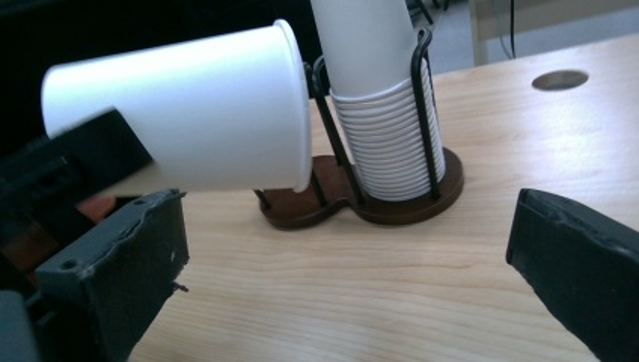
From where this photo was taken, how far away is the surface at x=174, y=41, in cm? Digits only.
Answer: 133
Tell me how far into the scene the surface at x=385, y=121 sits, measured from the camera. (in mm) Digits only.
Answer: 235
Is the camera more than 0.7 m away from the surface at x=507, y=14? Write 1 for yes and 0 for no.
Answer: 1
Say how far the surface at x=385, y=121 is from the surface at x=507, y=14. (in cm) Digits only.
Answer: 138
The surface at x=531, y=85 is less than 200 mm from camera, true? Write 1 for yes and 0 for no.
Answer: 0
